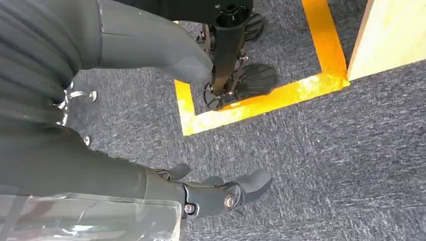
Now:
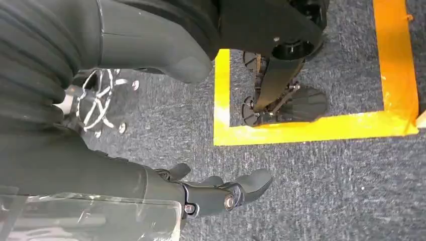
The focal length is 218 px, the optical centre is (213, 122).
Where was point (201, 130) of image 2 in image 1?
[169, 124]
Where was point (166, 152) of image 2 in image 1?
[138, 154]
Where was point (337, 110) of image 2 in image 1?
[286, 79]
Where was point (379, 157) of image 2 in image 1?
[326, 111]
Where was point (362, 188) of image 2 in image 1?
[318, 141]
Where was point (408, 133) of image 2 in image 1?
[343, 86]
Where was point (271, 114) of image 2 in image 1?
[230, 93]
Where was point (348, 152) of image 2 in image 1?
[301, 114]
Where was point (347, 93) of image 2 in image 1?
[291, 64]
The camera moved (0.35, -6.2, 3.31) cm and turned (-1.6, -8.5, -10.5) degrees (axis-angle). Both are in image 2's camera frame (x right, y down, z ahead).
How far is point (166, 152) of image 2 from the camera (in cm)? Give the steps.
Same point in image 1: (138, 154)
Lens distortion: small
With the camera's turn undone = (138, 154) rotated by (1.6, 8.5, 10.5) degrees = (169, 136)
Disparity in y = 136 - 152 = -16 px
Pixels from centre = 136 - 122 = 14 px
Depth = (focal length · move down - pixels from centre · move ahead) / disparity = (218 · (-6.2) - 14 · 3.31) / (-16) = (-1351.6 - 46.34) / (-16) = -1397.94 / (-16) = 87.4 cm
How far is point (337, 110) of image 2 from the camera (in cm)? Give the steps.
Same point in image 1: (286, 79)
Lens distortion: small
With the camera's turn undone = (286, 79) rotated by (1.6, 8.5, 10.5) degrees = (332, 88)
Disparity in y = 88 - 110 = -22 px
Pixels from centre = 88 - 122 = -34 px
Depth = (focal length · move down - pixels from centre · move ahead) / disparity = (218 · (-6.2) - (-34) · 3.31) / (-22) = (-1351.6 - (-112.54)) / (-22) = -1239.06 / (-22) = 56.3 cm
